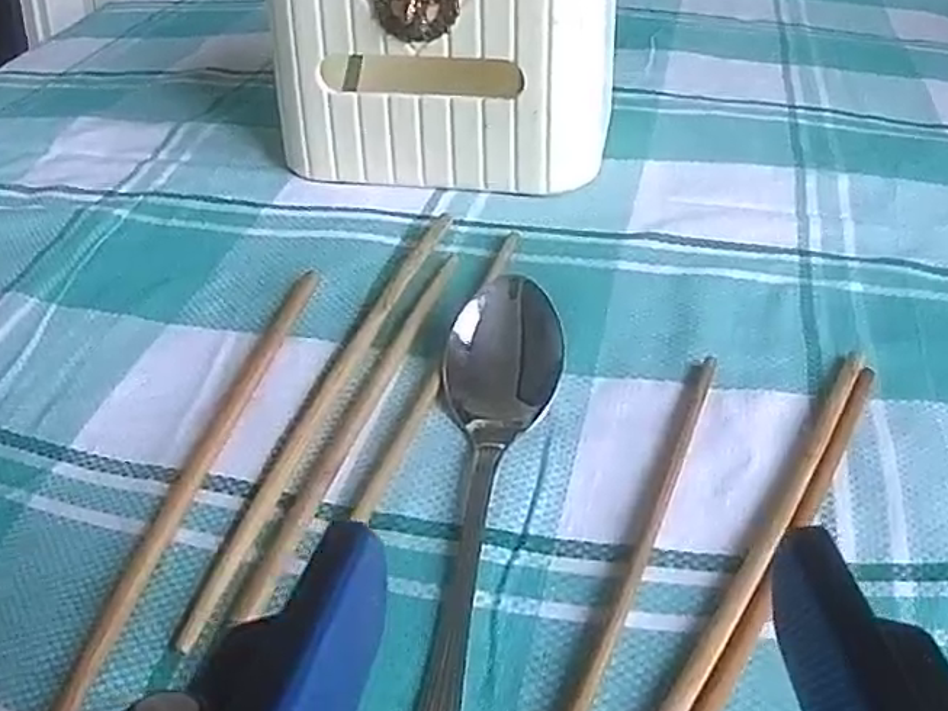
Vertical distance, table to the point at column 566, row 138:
1.1 in.
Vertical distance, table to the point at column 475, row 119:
1.4 in.
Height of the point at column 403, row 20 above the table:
3.4 in.
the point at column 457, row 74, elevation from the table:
2.3 in.
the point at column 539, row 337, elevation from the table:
0.6 in.
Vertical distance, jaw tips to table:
3.9 in.
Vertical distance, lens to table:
8.0 in.
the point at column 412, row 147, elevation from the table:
0.8 in.
